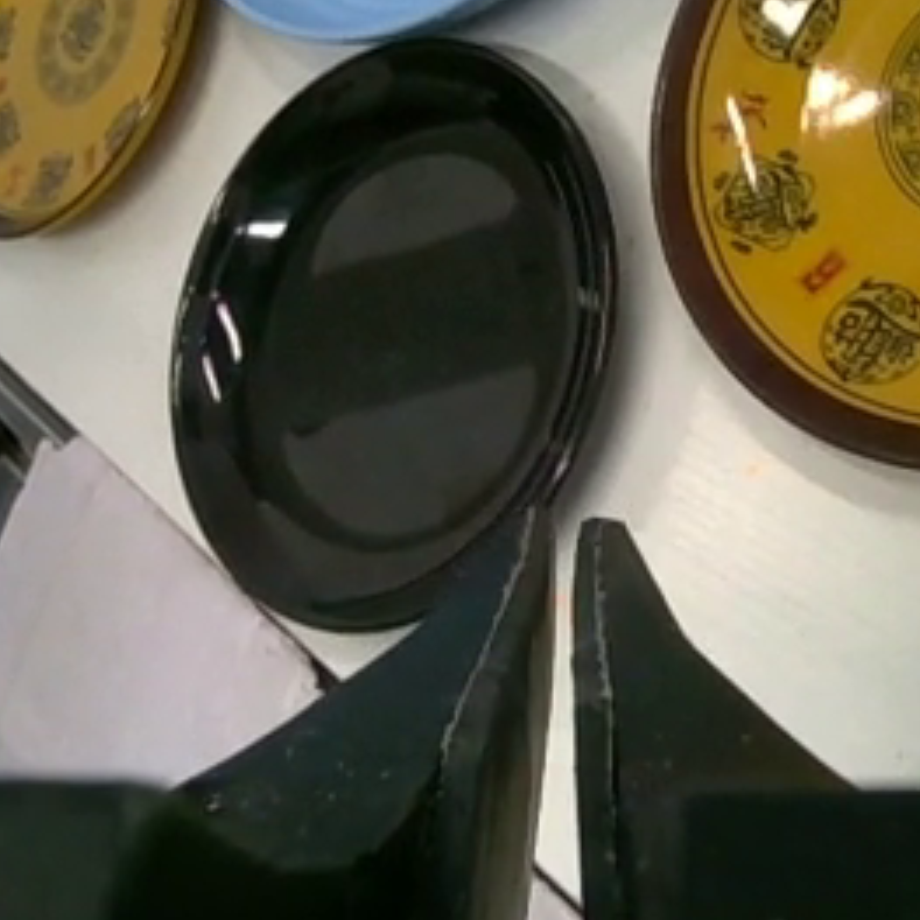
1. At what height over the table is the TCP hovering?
0.139 m
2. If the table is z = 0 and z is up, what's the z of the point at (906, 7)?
0.000 m
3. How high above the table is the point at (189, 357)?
0.019 m
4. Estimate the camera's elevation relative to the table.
0.259 m
